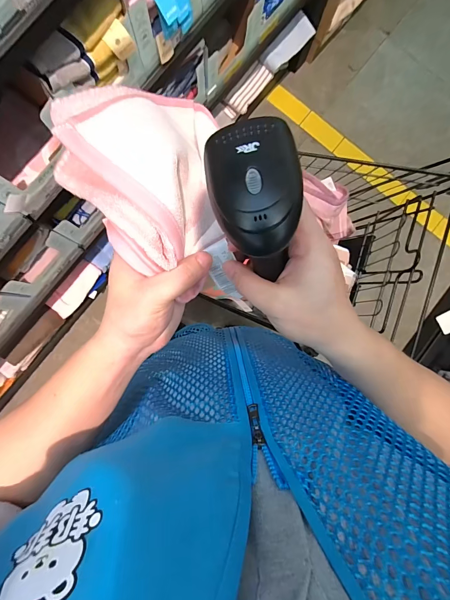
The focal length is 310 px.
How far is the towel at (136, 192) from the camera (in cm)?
28.8
